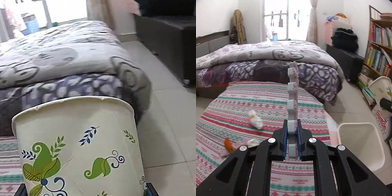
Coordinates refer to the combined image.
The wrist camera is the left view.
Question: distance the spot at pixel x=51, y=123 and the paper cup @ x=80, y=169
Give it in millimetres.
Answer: ~30 mm.

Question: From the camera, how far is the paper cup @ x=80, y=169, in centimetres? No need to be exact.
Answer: ~9 cm.

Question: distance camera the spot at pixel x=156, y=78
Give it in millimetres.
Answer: ~1335 mm.

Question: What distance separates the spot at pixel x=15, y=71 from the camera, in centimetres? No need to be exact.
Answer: ~60 cm.

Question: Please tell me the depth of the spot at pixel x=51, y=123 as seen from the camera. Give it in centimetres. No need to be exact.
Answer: ~11 cm.

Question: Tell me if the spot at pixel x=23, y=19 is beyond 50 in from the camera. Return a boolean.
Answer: True

